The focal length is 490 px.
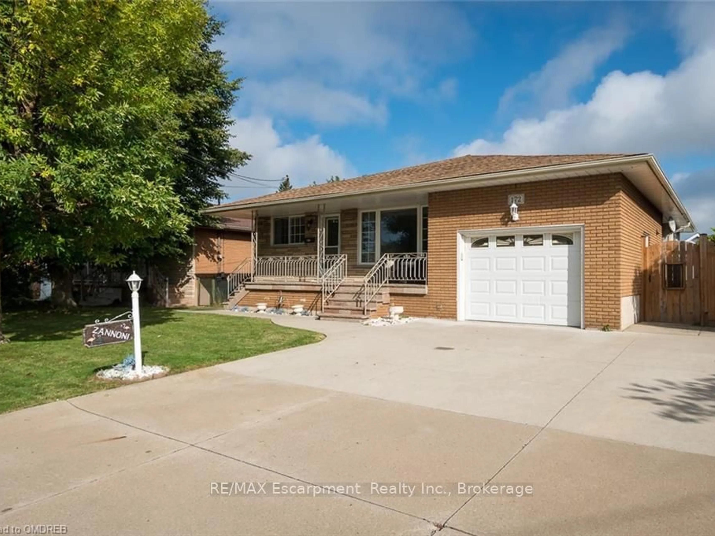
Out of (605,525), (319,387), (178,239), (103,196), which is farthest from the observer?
(178,239)

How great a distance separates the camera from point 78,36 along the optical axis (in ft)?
27.0

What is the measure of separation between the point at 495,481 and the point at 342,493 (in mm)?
1032

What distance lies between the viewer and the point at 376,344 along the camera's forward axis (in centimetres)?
902

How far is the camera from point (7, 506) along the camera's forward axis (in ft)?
10.4

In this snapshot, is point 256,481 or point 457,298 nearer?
point 256,481

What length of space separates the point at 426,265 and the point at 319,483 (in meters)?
10.7

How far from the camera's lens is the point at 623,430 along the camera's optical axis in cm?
417

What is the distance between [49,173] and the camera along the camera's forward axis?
7771 millimetres

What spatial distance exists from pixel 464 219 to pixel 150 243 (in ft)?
39.3

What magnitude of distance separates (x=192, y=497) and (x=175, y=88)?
18.3 meters

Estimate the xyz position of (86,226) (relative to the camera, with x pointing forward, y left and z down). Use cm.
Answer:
(954, 519, -79)

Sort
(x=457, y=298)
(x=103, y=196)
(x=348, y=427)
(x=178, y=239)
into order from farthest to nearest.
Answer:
(x=178, y=239) → (x=457, y=298) → (x=103, y=196) → (x=348, y=427)

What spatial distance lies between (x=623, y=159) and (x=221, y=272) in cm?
1672

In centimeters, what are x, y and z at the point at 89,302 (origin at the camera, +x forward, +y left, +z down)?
(2327, 1249, 163)

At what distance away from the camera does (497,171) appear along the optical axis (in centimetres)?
1134

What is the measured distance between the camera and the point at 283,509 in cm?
303

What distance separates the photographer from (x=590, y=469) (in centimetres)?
341

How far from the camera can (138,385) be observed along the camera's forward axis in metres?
6.21

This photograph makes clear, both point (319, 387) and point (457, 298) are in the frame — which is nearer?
point (319, 387)

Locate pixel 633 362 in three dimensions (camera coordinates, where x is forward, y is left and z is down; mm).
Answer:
(6918, -3958, 1358)

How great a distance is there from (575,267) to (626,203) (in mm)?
1806

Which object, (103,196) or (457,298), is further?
(457,298)
